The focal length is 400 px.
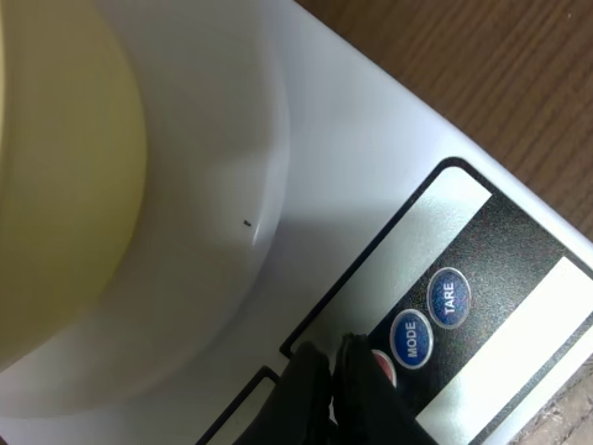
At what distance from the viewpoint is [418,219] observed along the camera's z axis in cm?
9.9

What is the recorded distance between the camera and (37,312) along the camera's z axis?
2.75 inches

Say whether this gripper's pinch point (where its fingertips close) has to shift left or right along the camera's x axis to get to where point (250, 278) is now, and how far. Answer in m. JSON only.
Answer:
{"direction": "left", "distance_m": 0.019}

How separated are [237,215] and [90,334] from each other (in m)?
0.05

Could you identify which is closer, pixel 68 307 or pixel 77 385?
pixel 68 307

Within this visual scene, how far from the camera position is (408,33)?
123mm

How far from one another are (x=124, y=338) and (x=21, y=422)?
0.166 feet

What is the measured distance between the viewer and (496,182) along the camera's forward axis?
96mm

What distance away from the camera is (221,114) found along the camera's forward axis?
9.5 cm

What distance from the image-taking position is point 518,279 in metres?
0.10

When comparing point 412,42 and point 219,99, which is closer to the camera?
point 219,99

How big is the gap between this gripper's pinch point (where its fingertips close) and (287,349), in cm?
1.4

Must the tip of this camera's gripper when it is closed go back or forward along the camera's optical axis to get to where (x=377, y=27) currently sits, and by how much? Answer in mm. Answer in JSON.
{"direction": "forward", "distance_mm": 30}

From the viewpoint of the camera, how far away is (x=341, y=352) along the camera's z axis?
3.95 inches

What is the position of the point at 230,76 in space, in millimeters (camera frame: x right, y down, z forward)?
(-15, -34, 96)

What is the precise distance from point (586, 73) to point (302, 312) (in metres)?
0.11

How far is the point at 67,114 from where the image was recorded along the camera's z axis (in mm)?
64

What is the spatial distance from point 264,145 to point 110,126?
0.106 feet

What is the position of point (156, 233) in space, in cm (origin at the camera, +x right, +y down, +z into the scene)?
(-3.2, 0.2, 9.7)

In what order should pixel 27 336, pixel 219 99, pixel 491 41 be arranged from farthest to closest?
pixel 491 41 > pixel 219 99 > pixel 27 336

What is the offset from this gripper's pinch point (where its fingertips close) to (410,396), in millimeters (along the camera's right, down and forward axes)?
(22, 11, 7)

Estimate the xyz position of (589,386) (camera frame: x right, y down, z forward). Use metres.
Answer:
(0.084, 0.047, 0.107)

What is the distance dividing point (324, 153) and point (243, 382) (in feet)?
0.21

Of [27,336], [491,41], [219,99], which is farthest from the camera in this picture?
[491,41]

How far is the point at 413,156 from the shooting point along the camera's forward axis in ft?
0.33
